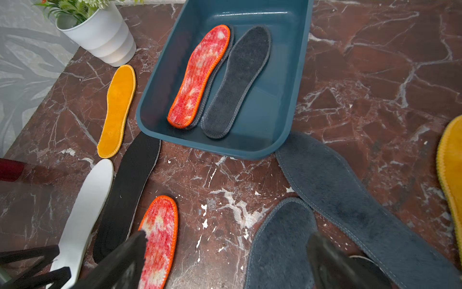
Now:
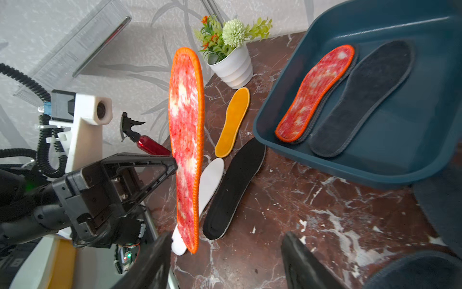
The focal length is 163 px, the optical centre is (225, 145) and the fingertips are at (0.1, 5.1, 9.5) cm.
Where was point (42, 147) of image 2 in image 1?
out of view
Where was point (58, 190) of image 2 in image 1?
out of view
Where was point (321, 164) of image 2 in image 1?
[209, 150]
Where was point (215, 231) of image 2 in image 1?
[111, 250]
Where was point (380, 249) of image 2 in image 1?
[259, 208]
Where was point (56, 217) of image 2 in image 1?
out of view
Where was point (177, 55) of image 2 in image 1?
out of view
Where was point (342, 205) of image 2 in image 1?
[233, 180]
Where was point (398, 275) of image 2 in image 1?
[270, 225]
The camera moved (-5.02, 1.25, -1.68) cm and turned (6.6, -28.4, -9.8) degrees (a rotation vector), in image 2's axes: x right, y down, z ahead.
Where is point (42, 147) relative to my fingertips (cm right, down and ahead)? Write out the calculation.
Same point in image 1: out of view, so can't triangulate
Estimated depth ≈ 20.3 cm
Right of the camera = (x - centre x) * depth / focal length = (42 - 225) * 20.3 / 163 = -22.8 cm
Down from the camera = (y - centre y) * depth / focal length = (147 - 145) * 20.3 / 163 = 0.2 cm
From the fingertips = (right, down, depth) - fingertips = (-22.8, 0.2, 20.3) - (0.1, 5.1, 9.5) = (-22.9, -4.9, 10.8) cm
Between the fingers? no
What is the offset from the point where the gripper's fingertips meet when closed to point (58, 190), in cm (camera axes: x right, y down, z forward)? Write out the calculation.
Same point in image 1: out of view, so can't triangulate
Estimated depth ≈ 15.7 cm
Right of the camera ≈ -16.2 cm
Down from the camera ≈ 4.1 cm
From the fingertips = (right, down, depth) - fingertips = (-16.2, 4.1, 15.7) - (0.1, 5.1, 9.5) = (-16.3, -1.0, 6.2) cm
Between the fingers? no
